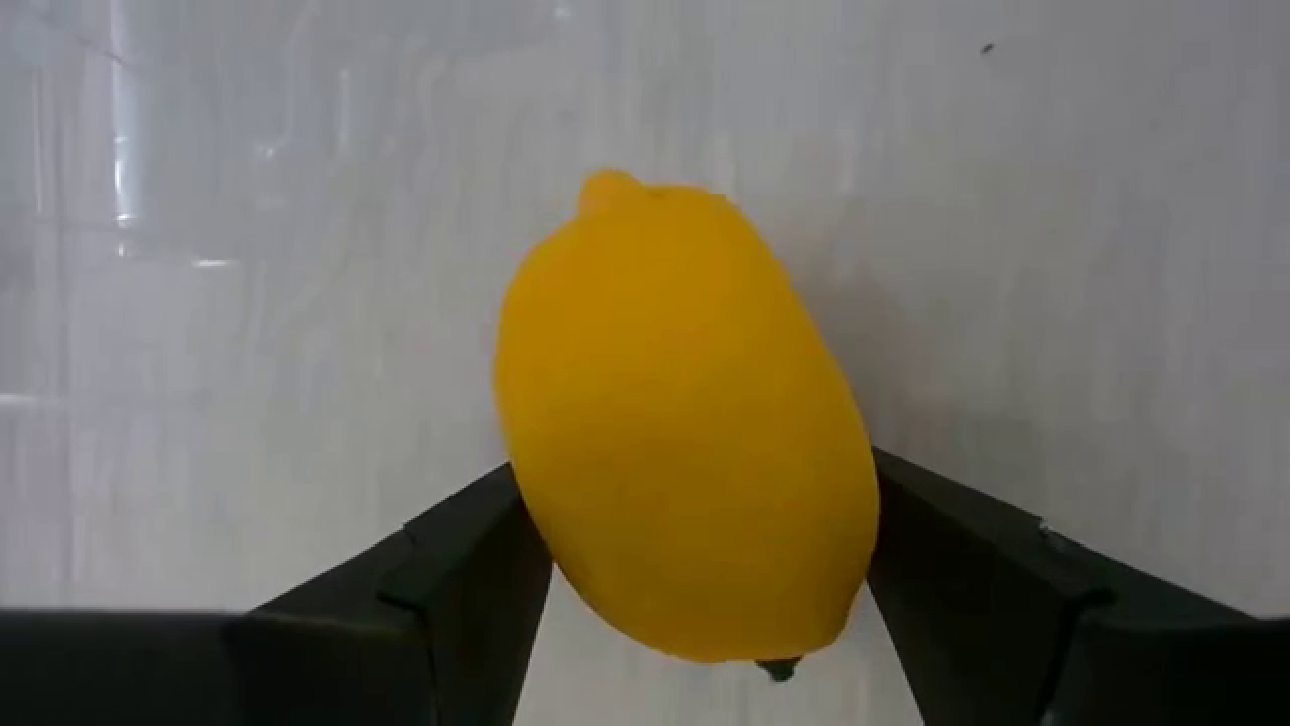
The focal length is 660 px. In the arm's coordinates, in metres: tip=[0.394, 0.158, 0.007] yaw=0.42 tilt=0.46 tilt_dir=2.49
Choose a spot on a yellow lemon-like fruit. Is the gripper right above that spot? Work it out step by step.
Yellow lemon-like fruit: at (688, 442)
Going straight down, the gripper lands at: (710, 483)
Offset right in the picture ~ 0.003 m
Offset up in the picture ~ 0.009 m
Picture right, in the arm's axes = (cos(yaw), sin(yaw)) = (cos(0.42), sin(0.42)) = (0.913, 0.408)
Picture up, in the arm's axes = (-sin(yaw), cos(yaw)) = (-0.408, 0.913)
Move = offset right * picture right + offset up * picture up = 0.003 * (0.913, 0.408) + 0.009 * (-0.408, 0.913) = (-0.001, 0.009) m
Goal = tip + move = (0.394, 0.158) + (-0.001, 0.009) = (0.393, 0.167) m
Distance to move = sqrt((-0.001)**2 + 0.009**2) = 0.009 m
Lined up (within 0.02 m)? 0.009 < 0.02, so yes
